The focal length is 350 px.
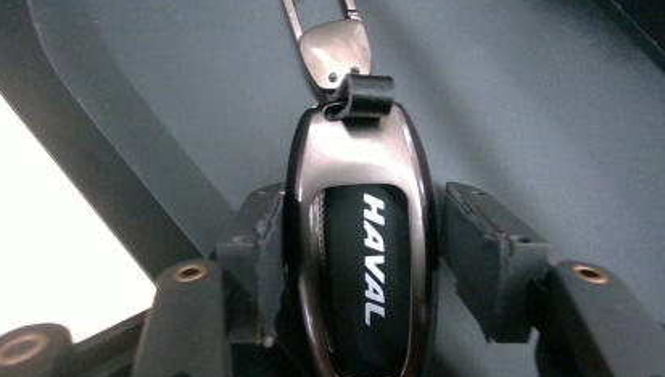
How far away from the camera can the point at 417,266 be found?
0.272 ft

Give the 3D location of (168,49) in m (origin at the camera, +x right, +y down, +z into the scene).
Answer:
(-0.054, -0.046, 0.115)

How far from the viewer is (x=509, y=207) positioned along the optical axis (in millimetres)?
108

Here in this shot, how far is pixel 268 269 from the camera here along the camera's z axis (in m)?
0.072

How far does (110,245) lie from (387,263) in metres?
0.091

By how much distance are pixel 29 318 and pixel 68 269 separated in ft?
0.065

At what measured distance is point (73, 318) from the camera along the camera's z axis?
11.4 centimetres

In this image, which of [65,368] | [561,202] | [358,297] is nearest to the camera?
[65,368]

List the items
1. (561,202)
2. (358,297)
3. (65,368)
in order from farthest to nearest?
(561,202) > (358,297) > (65,368)

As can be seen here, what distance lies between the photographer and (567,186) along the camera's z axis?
107 mm

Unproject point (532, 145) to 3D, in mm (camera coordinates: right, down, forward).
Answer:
(62, -13, 108)

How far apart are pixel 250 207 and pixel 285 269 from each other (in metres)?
0.018

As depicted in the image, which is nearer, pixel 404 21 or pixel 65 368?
pixel 65 368

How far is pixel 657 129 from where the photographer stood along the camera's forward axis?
0.347 feet

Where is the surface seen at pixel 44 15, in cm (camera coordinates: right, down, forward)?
(-9.7, -5.8, 11.8)

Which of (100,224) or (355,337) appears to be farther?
(100,224)

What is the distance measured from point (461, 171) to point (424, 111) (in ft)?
0.072

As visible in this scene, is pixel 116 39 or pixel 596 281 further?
pixel 116 39

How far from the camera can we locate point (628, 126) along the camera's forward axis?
10.6 centimetres

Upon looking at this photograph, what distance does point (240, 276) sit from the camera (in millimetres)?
67

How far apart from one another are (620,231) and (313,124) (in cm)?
10.0

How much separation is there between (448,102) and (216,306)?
0.089m

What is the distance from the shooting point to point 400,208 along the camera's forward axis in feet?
0.274
